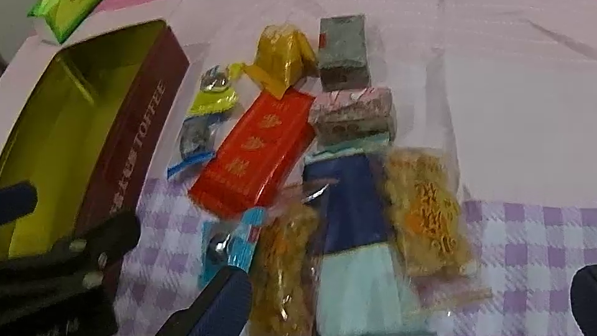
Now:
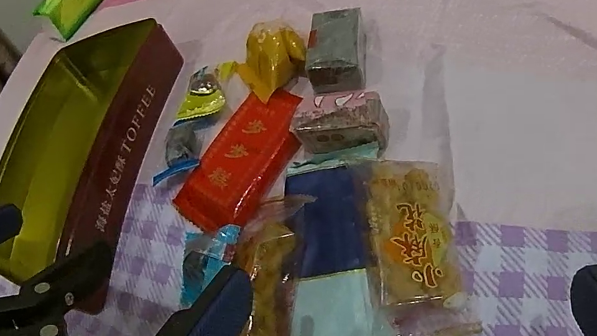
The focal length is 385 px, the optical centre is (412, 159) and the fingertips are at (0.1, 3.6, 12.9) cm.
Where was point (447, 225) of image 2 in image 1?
[456, 202]
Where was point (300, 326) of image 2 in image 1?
[326, 299]
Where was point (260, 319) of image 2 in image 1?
[289, 291]
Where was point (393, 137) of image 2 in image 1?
[400, 129]
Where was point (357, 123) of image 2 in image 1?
[372, 114]
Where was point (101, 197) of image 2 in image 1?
[113, 189]
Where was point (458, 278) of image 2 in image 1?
[470, 248]
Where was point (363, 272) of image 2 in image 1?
[384, 245]
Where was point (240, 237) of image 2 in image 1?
[264, 219]
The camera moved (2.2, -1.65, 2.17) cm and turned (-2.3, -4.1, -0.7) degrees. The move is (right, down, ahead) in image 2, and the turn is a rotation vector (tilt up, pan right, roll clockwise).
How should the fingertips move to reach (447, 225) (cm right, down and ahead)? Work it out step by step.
In image 1: (456, 202)
Lens distortion: small
Corrected for the turn = (456, 202) rotated by (2.3, 4.1, 0.7) degrees = (484, 187)
Parallax in y = 187 - 225 = -38 px
Pixels from centre = 187 - 159 = 28 px
Depth = (focal length * move down - pixels from centre * move ahead) / parallax = (385 * (-1.65) - 28 * 2.17) / (-38) = (-635.25 - 60.76) / (-38) = -696.01 / (-38) = 18.3 cm
Right of the camera = (x - centre x) * depth / focal length = (447 - 412) * 18.3 / 385 = 1.7 cm
Down from the camera = (y - centre y) * depth / focal length = (225 - 159) * 18.3 / 385 = 3.1 cm
From the fingertips = (right, down, depth) - fingertips = (1.7, 3.1, 18.3) - (0.1, 3.6, 12.9) = (1.6, -0.5, 5.4) cm
Between the fingers? no
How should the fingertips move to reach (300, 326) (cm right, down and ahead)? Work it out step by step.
In image 1: (326, 299)
Lens distortion: too large to triangulate
Estimated depth ≈ 16.2 cm
Right of the camera ≈ -5.2 cm
Down from the camera ≈ 7.8 cm
From the fingertips = (right, down, depth) - fingertips = (-5.2, 7.8, 16.2) - (0.1, 3.6, 12.9) = (-5.3, 4.2, 3.3) cm
Between the fingers? no
